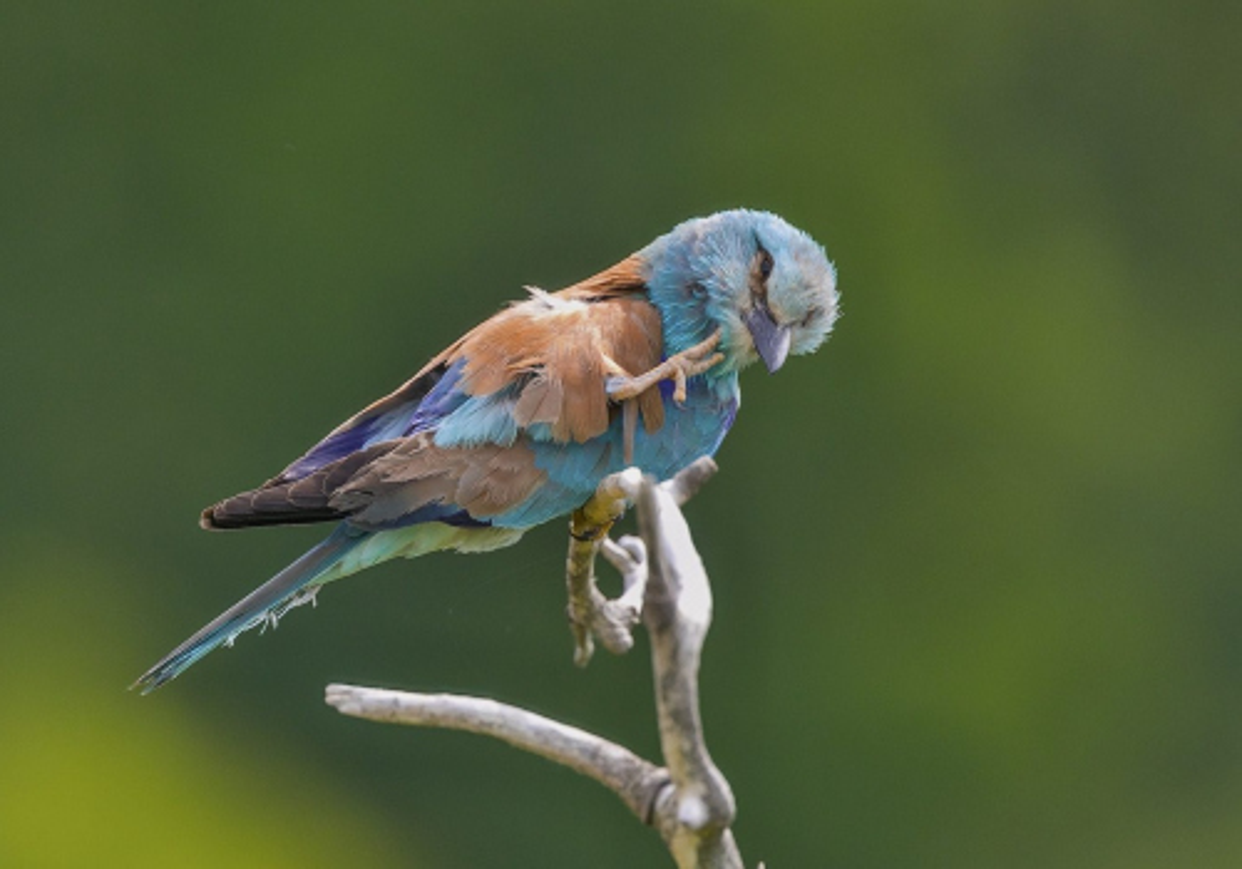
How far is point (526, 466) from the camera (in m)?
6.907
